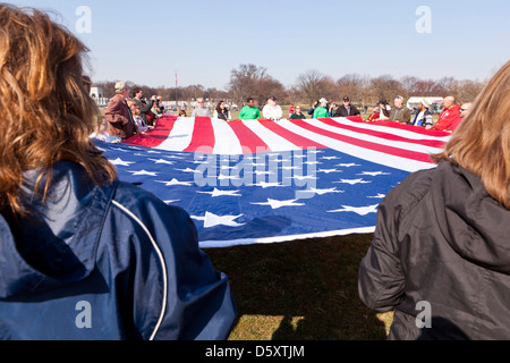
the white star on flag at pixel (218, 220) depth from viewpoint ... 3.6 m
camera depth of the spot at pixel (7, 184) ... 1.7 m
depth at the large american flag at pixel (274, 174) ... 4.8 m
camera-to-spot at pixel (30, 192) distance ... 1.7 m
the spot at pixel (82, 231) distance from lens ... 1.7 m
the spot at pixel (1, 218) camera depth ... 1.7 m
